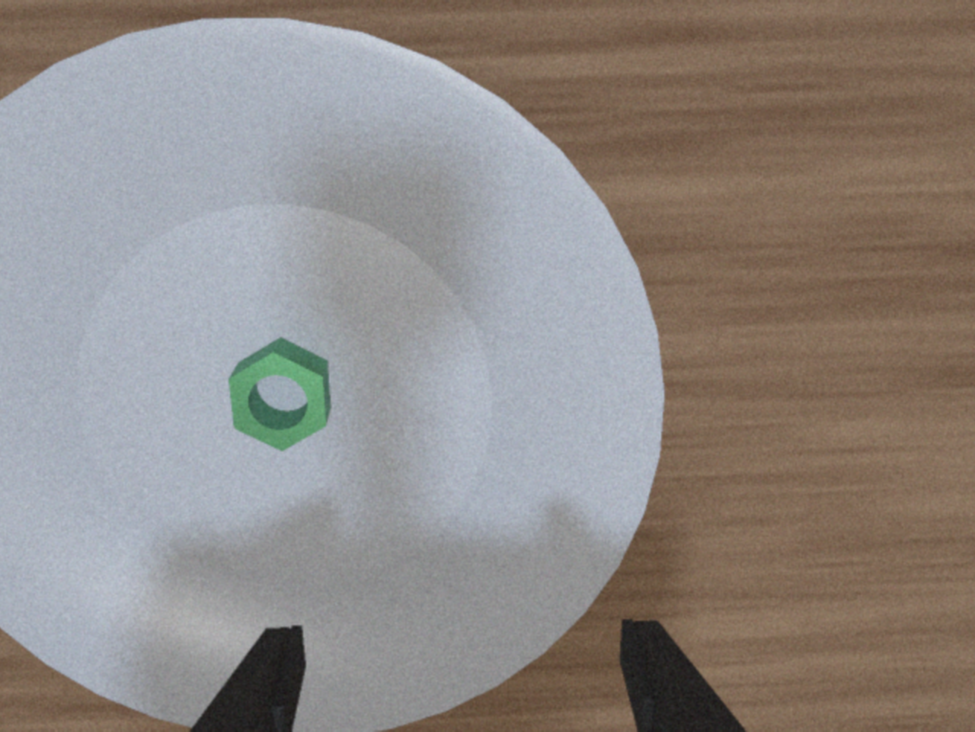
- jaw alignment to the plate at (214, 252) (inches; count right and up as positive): [-2, +1]
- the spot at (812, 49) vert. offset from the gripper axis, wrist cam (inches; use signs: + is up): +3
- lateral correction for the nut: left
